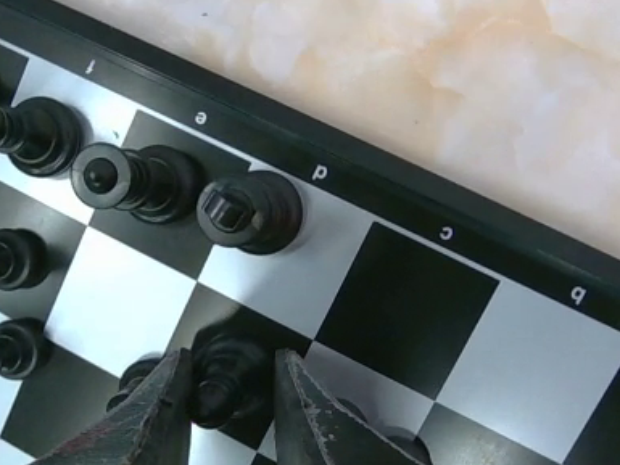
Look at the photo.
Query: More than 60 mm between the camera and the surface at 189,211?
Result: yes
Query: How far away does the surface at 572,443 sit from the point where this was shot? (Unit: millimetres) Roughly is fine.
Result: 146 mm
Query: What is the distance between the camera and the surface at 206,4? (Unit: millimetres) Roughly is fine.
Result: 168 mm
